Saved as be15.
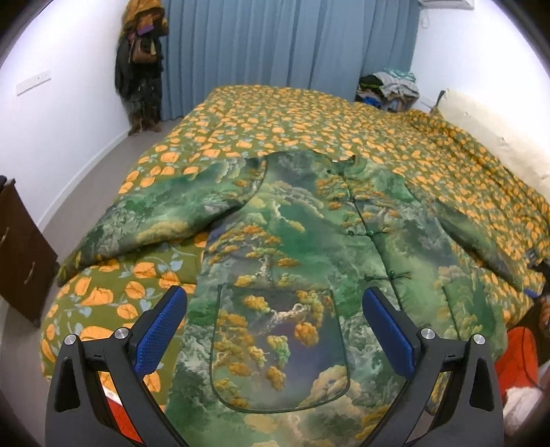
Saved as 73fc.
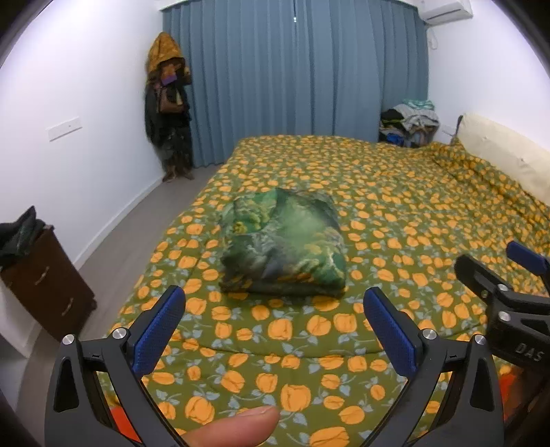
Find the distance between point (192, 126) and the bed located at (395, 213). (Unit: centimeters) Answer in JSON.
{"answer_cm": 244.7}
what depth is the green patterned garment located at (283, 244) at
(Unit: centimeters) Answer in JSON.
{"answer_cm": 40.7}
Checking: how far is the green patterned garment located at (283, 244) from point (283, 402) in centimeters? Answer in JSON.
{"answer_cm": 28.5}
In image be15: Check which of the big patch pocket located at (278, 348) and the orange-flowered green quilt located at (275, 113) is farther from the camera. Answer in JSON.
{"answer": "orange-flowered green quilt"}
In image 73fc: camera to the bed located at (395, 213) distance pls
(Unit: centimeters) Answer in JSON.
{"answer_cm": 69.4}
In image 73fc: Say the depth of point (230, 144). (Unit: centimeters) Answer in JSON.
{"answer_cm": 242.4}
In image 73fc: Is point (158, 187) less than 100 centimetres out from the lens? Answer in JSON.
{"answer": false}
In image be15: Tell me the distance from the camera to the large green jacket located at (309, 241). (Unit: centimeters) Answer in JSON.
{"answer_cm": 31.9}
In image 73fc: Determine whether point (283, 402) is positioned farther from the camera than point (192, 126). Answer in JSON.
{"answer": false}
